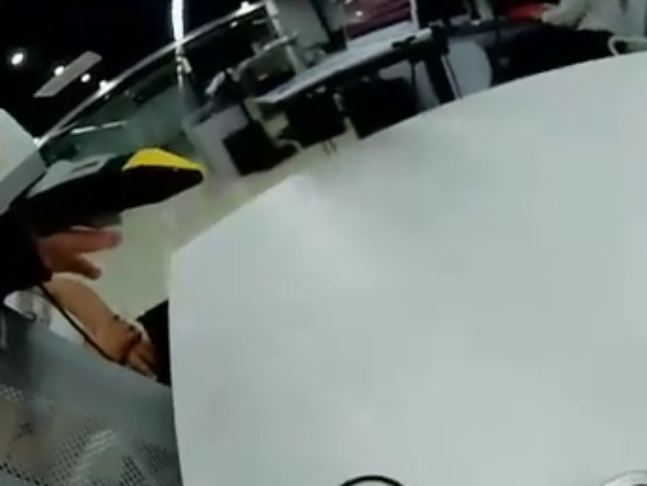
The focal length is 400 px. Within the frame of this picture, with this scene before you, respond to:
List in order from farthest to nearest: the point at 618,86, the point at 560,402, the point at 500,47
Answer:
the point at 500,47
the point at 618,86
the point at 560,402

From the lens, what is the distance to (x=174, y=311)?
346mm

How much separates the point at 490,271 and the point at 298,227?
199mm

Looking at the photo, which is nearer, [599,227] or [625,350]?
[625,350]

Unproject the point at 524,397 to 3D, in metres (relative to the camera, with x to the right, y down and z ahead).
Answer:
(0.082, 0.061, 0.137)

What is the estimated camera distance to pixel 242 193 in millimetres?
3317

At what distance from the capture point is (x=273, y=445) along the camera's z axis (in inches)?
6.75

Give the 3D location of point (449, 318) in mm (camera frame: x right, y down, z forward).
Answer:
(65, 38, 193)

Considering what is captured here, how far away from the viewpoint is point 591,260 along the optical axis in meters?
0.183

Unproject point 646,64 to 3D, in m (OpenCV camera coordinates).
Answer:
(0.583, -0.401, 0.524)

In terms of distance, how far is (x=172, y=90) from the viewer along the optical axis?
4.673 metres

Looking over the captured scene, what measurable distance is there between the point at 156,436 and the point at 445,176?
30.8 centimetres

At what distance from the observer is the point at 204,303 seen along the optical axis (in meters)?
0.327

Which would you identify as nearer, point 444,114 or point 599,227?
point 599,227

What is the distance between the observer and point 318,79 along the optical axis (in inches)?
21.10

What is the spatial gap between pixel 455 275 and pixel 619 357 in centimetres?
10.7

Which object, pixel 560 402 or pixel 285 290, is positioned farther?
pixel 285 290

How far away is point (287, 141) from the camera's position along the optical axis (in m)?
3.770

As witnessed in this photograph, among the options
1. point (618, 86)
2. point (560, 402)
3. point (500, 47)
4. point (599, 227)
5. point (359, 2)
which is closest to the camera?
point (560, 402)

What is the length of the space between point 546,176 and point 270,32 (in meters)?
4.558

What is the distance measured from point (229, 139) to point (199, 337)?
363.3 cm

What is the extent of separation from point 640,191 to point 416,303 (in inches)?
7.46

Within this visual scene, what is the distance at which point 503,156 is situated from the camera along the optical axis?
13.03 inches
